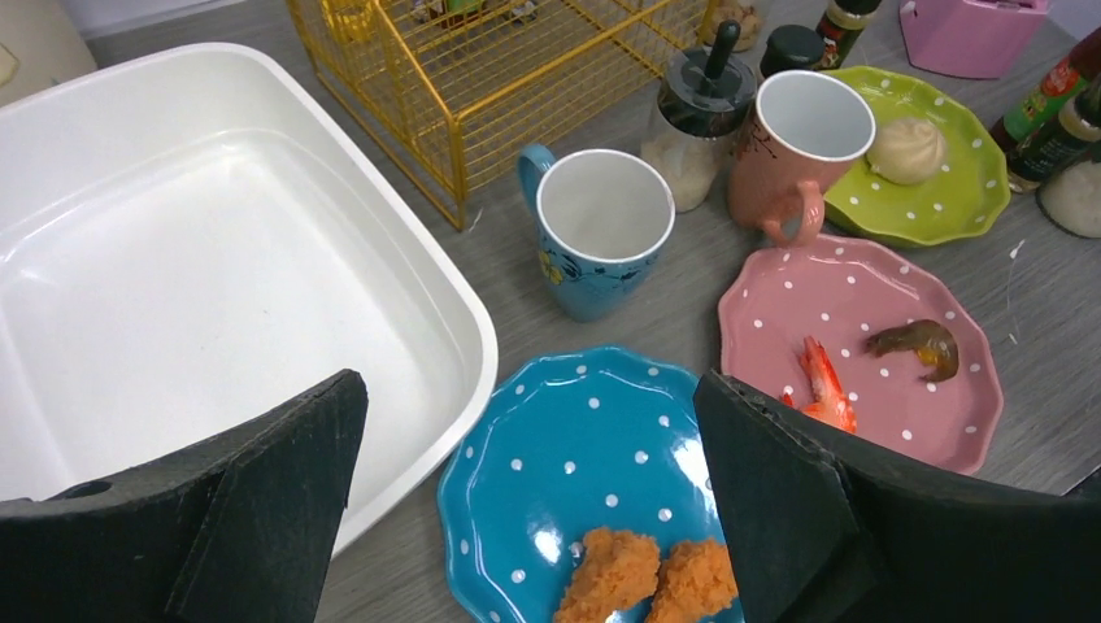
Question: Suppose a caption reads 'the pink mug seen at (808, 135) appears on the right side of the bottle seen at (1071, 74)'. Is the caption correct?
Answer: no

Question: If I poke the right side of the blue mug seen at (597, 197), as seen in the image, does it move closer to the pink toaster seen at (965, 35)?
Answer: no

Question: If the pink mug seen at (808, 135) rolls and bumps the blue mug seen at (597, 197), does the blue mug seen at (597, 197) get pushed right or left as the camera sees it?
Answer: left

